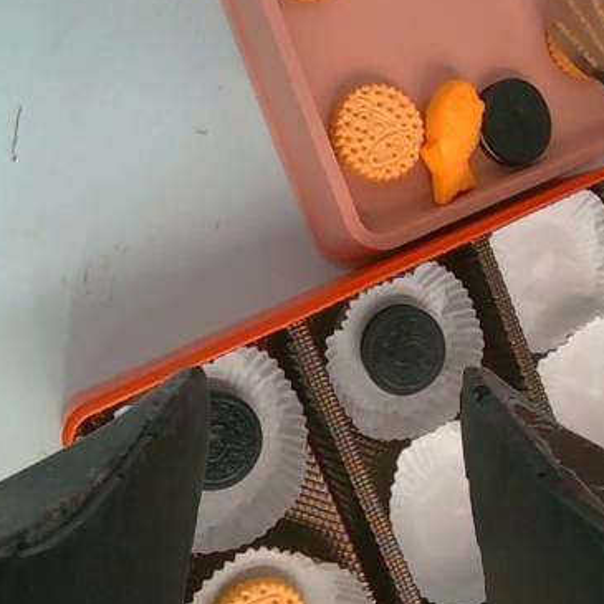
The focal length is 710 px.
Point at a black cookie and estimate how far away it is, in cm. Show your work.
Pixel: (402, 336)
Edge pixels: (403, 305), (403, 394)
Apparent size = 394 − 305 = 89 px
Real size ≈ 4.6 cm
Depth = focal length × real size / apparent size = 710 × 4.6 / 89 = 36.7 cm
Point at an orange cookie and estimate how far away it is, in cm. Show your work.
Pixel: (379, 128)
Edge pixels: (345, 99), (412, 166)
Apparent size = √((412 − 345)² + (166 − 99)²) = 95 px
Real size ≈ 4.6 cm
Depth = focal length × real size / apparent size = 710 × 4.6 / 95 = 34.4 cm
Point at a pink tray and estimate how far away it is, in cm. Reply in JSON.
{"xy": [427, 20], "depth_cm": 37.9}
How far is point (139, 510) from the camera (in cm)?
9.6
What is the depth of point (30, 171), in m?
0.32
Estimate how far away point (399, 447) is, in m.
0.37
